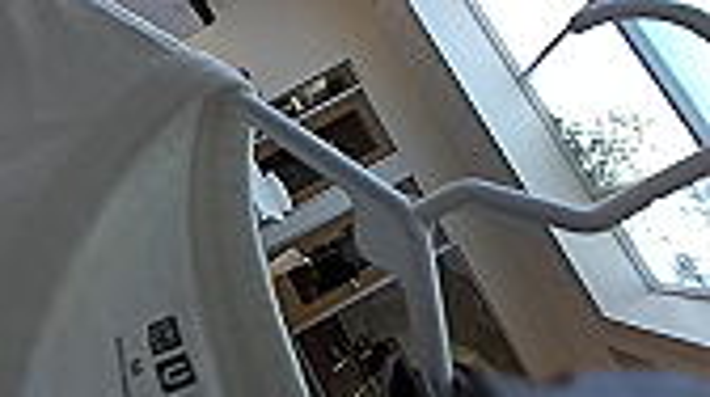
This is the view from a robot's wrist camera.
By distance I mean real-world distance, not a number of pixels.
[request] From pixel (475, 73), how far is pixel (576, 183)? A rough figure will do.
[reply] 1.3 m
[request] How far does the camera sit from pixel (475, 73)? A rough figure will do.
[reply] 3.3 m
[request] Distance of pixel (458, 48) from the lens? A rough figure will do.
[reply] 3.4 m
[request] distance camera pixel (496, 99)
A rough figure will do.
[reply] 3.3 m
